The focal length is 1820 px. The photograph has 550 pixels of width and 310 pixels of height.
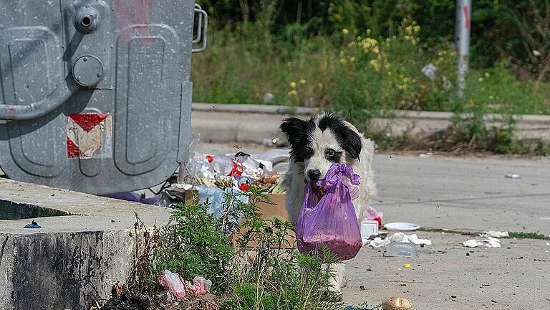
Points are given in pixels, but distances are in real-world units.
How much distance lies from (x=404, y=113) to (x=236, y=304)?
15307mm

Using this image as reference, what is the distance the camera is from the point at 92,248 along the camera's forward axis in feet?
27.3

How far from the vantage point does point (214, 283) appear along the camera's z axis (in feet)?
28.7

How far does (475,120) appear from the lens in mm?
22047

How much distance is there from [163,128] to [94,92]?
65 cm

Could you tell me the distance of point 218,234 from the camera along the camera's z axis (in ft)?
28.5

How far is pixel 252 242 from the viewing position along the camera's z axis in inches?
453

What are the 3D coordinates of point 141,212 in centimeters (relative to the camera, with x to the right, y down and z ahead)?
(-72, 31, 976)

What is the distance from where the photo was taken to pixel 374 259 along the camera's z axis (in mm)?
12500

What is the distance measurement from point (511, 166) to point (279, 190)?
782 cm

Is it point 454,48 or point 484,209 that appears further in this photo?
point 454,48

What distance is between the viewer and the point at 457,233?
1418 centimetres

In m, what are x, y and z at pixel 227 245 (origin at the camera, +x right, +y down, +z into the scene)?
(-0.23, 0.44, 8.75)

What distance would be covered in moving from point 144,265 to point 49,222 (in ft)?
1.80

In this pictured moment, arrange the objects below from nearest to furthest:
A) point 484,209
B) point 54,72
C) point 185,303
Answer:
point 185,303, point 54,72, point 484,209

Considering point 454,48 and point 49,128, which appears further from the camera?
point 454,48

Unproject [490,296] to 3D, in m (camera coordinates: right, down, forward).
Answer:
(1.23, 0.80, 10.37)

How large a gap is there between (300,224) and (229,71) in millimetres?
19845

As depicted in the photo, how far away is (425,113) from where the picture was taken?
23.6 m

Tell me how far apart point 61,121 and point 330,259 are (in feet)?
15.7

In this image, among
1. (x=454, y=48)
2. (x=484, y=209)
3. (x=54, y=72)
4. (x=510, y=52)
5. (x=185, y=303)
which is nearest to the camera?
(x=185, y=303)

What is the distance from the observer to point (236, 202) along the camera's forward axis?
31.7 feet

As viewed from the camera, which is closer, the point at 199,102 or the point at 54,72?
the point at 54,72
